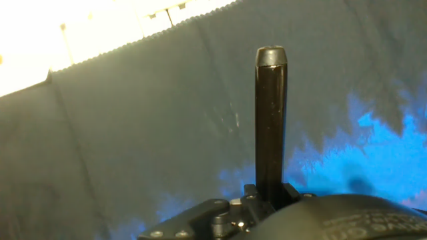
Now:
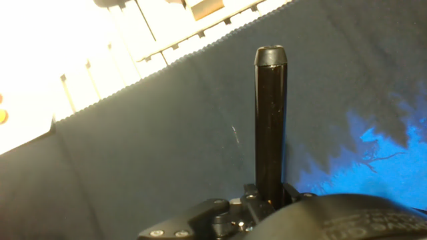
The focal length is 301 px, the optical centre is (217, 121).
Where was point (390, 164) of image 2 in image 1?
[382, 150]
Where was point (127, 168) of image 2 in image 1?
[122, 126]
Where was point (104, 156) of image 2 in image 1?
[99, 112]
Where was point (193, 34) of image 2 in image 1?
out of view
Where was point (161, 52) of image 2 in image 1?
[166, 10]
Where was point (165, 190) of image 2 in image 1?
[158, 152]
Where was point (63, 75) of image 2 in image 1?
[63, 24]
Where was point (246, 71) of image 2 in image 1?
[252, 42]
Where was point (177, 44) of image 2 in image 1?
[184, 3]
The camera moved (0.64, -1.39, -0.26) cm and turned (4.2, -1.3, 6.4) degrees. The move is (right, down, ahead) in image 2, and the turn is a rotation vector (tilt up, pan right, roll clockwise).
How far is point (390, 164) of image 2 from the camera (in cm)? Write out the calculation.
In image 1: (382, 150)
Lens distortion: small
Without the rotation = (382, 150) rotated by (-4.2, 1.3, -6.4) degrees = (396, 154)
Shift in y = 154 − 164 = -10 px
Pixels from centre = 154 − 121 = 33 px
Depth = (focal length × move down − pixels from centre × move ahead) / shift = (301 × (-1.39) − 33 × (-0.26)) / (-10) = (-418.39 − (-8.58)) / (-10) = -409.81 / (-10) = 41.0 cm
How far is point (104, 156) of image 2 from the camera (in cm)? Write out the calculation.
In image 1: (99, 112)
Lens distortion: small
Without the rotation = (99, 112) rotated by (-4.2, 1.3, -6.4) degrees = (108, 147)
Shift in y = 147 − 156 = -9 px, too small to triangulate
Estimated depth ≈ 44.9 cm
